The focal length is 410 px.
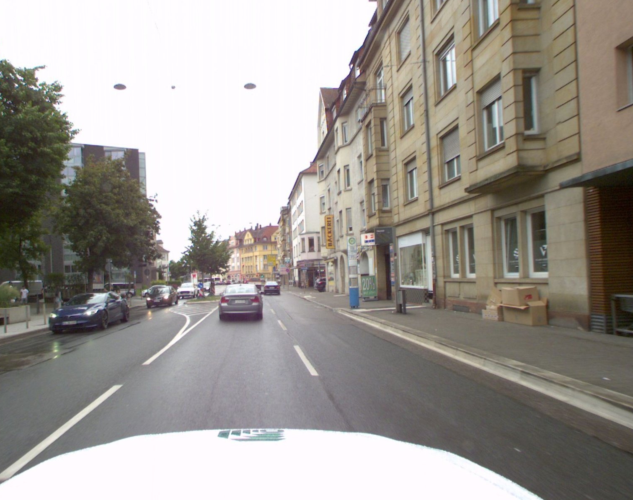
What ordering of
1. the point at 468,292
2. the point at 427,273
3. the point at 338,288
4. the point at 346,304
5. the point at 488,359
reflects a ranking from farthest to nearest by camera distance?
the point at 338,288, the point at 346,304, the point at 427,273, the point at 468,292, the point at 488,359

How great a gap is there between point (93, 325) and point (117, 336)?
2.72 meters

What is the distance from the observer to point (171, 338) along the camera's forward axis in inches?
411

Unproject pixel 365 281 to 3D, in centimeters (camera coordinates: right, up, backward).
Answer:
(269, -195, -2545)

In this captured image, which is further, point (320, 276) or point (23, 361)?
point (320, 276)

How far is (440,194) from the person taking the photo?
17.3 meters

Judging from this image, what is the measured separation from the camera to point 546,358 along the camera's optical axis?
756 centimetres

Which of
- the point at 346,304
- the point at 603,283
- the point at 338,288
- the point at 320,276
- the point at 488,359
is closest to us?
the point at 488,359

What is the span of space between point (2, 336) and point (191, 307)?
12201 mm

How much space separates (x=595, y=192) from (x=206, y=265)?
80.6 ft

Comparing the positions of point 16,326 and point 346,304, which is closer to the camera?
point 16,326

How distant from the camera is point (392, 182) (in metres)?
22.6

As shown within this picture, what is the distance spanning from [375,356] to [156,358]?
173 inches

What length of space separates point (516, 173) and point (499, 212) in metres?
2.44

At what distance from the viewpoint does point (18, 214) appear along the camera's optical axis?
24.3 metres

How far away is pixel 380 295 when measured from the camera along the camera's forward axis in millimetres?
25520

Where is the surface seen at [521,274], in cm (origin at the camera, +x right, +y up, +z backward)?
(561, -74, -1272)

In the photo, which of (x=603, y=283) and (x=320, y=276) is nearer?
(x=603, y=283)

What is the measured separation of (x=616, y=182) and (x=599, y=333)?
3.16 m

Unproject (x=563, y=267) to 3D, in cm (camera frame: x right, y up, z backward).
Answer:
(578, -48, -1104)

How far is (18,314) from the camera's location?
1735cm

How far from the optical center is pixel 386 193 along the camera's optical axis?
2392 cm

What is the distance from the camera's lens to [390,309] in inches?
707
